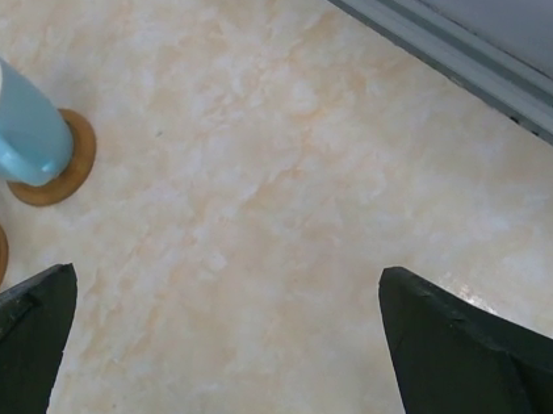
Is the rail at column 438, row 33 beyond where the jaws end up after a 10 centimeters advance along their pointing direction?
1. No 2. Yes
2.
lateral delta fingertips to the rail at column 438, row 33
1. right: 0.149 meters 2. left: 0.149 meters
1.
